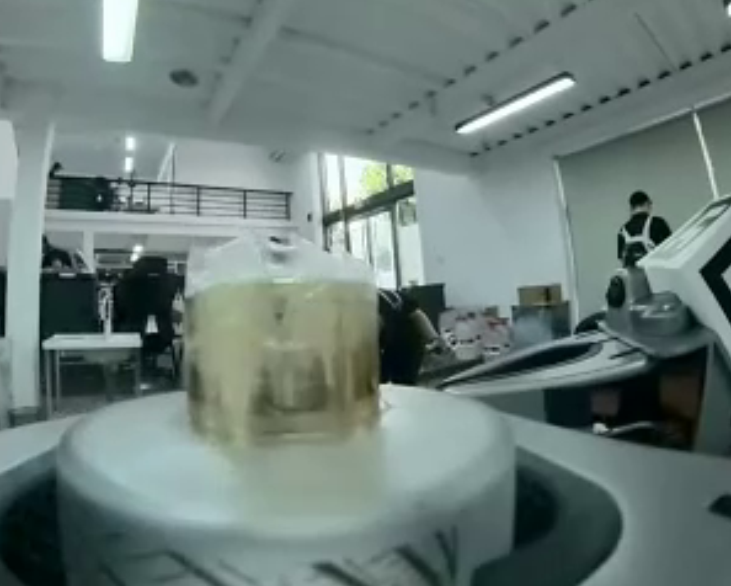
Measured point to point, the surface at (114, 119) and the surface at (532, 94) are 3.86m apart.
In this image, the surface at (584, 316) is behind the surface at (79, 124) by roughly 2.50m.
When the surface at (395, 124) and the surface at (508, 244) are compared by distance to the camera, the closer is the surface at (395, 124).
